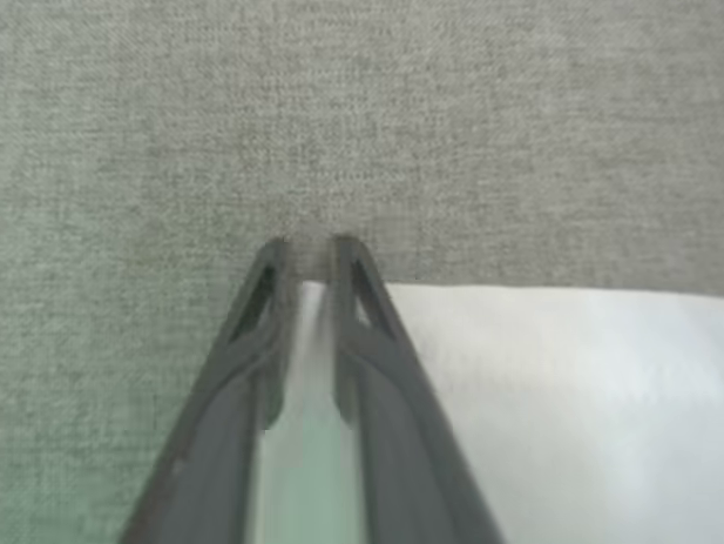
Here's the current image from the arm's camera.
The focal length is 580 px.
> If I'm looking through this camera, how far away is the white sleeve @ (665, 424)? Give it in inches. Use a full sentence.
In camera coordinates, the white sleeve @ (665, 424) has a depth of 4.0 in.
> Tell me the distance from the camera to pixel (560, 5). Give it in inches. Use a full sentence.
In this image, the depth of pixel (560, 5) is roughly 4.6 in.
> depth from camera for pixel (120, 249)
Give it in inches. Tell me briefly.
Judging by eye, pixel (120, 249) is 3.9 in from the camera.
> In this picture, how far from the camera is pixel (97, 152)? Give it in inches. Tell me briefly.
Pixel (97, 152) appears at a camera distance of 4.0 in.
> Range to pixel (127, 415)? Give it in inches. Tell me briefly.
In camera coordinates, pixel (127, 415) has a depth of 3.8 in.
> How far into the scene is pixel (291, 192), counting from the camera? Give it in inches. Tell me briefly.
The range from the camera to pixel (291, 192) is 4.1 in.
